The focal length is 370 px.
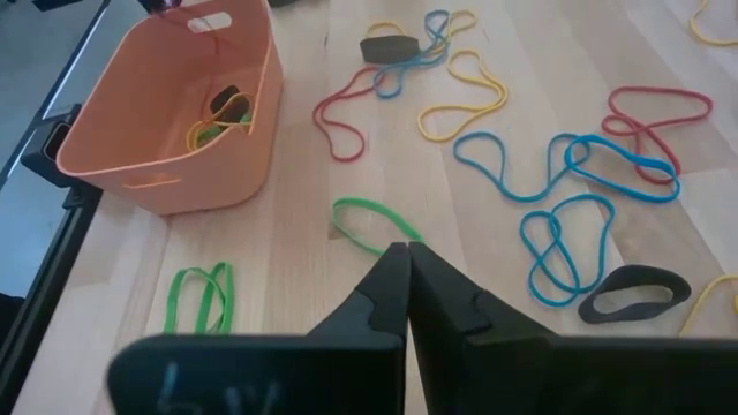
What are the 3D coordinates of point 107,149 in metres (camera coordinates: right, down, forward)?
(-0.218, -0.048, 0.312)

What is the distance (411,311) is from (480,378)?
3.9cm

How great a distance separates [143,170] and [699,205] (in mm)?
363

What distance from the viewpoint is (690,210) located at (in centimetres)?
23.3

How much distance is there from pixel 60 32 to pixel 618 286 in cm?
389.4

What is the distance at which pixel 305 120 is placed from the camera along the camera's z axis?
0.355 meters

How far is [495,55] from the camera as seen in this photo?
0.348 meters

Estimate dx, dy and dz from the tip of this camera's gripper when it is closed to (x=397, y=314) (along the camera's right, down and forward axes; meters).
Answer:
(-0.005, 0.001, -0.041)

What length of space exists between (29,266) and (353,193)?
203.4 centimetres

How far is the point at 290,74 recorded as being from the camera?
400mm

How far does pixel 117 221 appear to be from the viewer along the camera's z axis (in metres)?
0.337

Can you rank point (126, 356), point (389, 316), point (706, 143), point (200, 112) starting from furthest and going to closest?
point (200, 112) → point (706, 143) → point (389, 316) → point (126, 356)

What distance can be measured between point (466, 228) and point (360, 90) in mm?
180

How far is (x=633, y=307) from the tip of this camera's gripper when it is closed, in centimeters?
17.3

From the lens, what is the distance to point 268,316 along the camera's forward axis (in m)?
0.256

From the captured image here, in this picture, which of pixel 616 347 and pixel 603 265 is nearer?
pixel 616 347

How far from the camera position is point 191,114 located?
0.393 meters

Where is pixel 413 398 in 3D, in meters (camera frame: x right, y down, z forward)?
(0.026, 0.109, 0.211)

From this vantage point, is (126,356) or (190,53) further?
(190,53)

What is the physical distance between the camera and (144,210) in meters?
0.337

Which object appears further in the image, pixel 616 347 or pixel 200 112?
pixel 200 112

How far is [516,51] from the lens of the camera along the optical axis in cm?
34.6

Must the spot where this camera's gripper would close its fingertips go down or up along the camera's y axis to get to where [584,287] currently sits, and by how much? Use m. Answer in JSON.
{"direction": "down", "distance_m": 0.030}

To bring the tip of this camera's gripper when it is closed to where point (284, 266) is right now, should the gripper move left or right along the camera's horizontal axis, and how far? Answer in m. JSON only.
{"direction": "left", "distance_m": 0.072}

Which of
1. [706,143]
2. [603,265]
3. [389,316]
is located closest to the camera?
[389,316]

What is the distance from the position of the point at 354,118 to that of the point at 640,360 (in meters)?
0.325

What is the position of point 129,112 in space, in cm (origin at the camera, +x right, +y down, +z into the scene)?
(-21.9, -8.6, 34.1)
